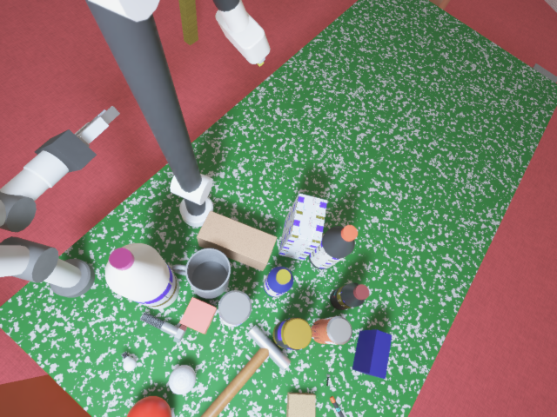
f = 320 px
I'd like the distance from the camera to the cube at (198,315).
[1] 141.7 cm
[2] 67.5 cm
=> [2] 67.5 cm
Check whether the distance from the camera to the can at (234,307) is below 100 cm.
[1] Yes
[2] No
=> [1] Yes
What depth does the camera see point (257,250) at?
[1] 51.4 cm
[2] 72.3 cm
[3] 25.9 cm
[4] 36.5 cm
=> [2] 72.3 cm
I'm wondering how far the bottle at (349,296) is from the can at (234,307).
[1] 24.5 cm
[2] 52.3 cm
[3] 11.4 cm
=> [1] 24.5 cm
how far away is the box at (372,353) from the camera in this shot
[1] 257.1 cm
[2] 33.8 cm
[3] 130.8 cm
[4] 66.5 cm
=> [4] 66.5 cm
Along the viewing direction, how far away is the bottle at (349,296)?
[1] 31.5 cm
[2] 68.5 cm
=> [2] 68.5 cm
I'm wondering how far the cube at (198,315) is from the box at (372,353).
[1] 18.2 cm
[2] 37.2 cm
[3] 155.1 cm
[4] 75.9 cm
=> [2] 37.2 cm
